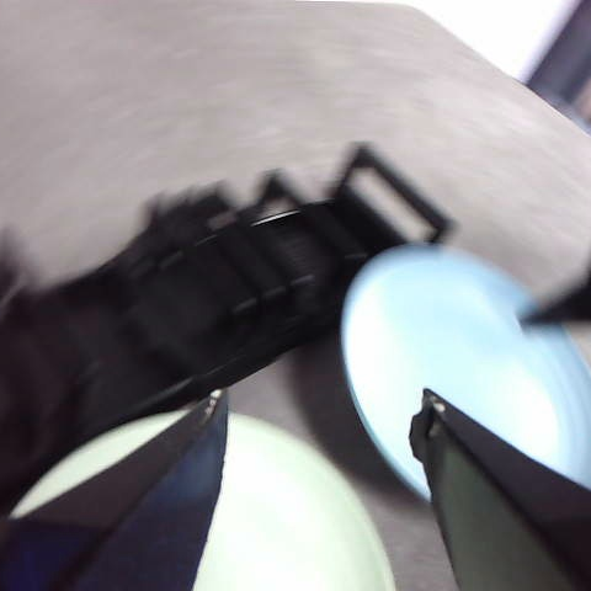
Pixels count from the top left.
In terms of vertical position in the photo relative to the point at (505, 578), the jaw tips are further up.
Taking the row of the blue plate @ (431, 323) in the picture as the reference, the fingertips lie below it.
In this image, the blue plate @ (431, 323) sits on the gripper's right.
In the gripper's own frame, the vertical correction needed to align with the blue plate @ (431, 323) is 0.10 metres down.
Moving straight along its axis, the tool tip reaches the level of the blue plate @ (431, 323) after 0.29 metres.
